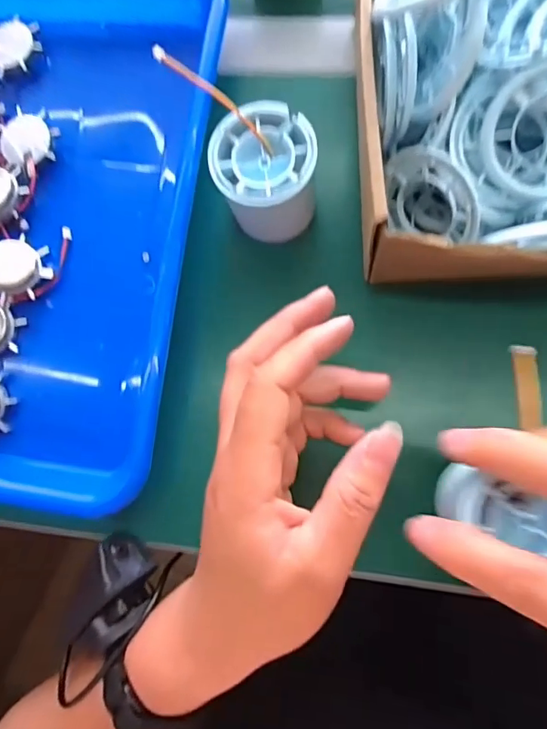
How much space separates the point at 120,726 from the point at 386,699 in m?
0.181

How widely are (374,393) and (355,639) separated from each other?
0.699 ft

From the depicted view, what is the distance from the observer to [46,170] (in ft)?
1.004

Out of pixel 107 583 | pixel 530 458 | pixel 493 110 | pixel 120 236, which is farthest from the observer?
pixel 120 236

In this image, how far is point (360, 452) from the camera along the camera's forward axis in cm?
18.5

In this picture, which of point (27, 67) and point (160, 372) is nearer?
point (160, 372)

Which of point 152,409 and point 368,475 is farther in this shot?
point 152,409

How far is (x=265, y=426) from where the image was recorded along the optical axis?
0.603 feet

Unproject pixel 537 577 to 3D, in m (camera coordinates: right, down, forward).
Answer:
(0.086, 0.069, 0.152)

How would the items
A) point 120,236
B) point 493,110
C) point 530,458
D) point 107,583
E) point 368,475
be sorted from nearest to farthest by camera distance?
point 530,458 < point 368,475 < point 493,110 < point 107,583 < point 120,236

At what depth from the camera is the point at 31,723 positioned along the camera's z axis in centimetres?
29.6

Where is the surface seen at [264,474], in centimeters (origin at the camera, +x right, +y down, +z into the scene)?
(-0.3, 4.3, 18.2)

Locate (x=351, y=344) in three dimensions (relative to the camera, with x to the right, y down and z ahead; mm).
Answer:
(53, -13, 318)

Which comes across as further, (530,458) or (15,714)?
(15,714)

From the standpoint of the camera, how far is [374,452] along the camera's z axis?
18.4 cm

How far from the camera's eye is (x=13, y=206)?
294 millimetres

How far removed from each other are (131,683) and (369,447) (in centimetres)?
16.7

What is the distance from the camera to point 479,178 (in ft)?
0.718

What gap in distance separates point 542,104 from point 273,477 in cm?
19.7

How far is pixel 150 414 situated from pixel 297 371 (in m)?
0.098

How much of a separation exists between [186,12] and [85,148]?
4.31 inches

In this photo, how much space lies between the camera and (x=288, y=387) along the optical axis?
0.616ft

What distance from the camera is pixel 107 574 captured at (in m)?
0.239
